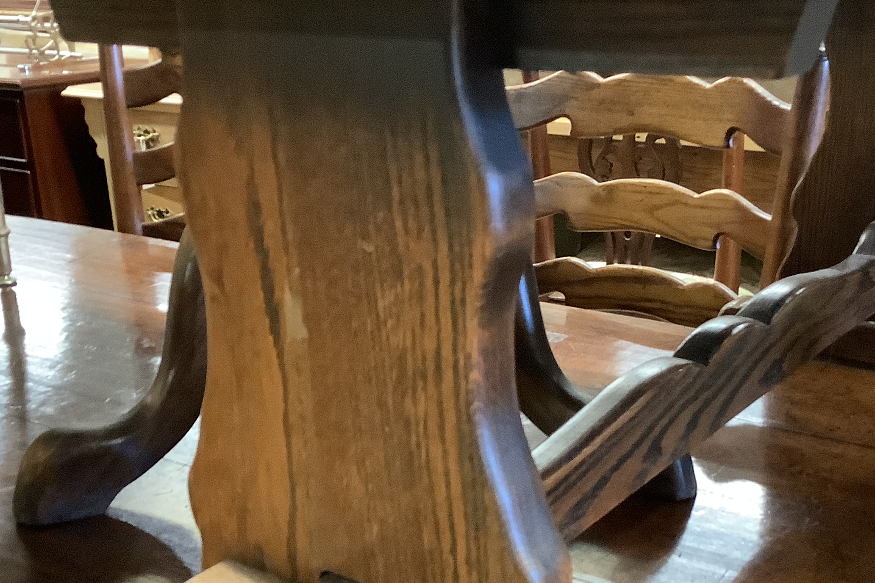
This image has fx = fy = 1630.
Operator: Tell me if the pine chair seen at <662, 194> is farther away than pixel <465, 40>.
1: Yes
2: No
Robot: 1: Yes
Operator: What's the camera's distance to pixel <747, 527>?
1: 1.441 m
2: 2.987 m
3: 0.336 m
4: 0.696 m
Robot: 1: 1.441 m
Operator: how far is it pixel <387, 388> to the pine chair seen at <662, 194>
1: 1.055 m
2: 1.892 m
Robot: 1: 1.055 m
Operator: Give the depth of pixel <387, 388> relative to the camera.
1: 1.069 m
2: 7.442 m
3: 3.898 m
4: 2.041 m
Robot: 1: 1.069 m
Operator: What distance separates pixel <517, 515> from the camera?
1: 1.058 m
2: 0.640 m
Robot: 1: 1.058 m
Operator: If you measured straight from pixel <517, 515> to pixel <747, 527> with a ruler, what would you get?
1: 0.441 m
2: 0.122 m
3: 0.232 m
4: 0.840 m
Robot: 1: 0.441 m
